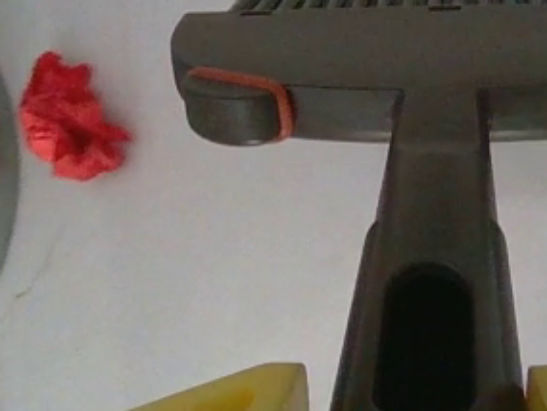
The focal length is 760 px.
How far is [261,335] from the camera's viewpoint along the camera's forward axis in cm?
32.9

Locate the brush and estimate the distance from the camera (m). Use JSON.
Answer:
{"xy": [448, 54], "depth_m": 0.163}

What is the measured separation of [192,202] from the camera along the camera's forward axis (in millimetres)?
349

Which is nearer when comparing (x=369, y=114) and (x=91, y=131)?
(x=369, y=114)

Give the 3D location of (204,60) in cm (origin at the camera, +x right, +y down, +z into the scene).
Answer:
(-1.6, -3.4, 18.0)

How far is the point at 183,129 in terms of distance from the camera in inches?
13.91

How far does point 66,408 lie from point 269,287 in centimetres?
12.0

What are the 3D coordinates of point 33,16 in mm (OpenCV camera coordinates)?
(-121, -97, 403)

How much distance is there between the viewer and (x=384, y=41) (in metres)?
0.171

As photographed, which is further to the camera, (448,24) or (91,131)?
(91,131)

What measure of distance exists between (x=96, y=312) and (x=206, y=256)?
64 millimetres

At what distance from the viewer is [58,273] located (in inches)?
15.16

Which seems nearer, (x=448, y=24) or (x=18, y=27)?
(x=448, y=24)

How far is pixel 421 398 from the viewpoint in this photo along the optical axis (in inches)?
3.41

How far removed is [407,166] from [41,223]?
0.297 m

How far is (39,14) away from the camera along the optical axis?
0.402 meters

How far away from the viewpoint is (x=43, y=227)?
0.391 metres

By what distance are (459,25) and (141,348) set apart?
239mm

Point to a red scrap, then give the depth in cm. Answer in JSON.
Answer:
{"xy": [70, 116], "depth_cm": 35.4}
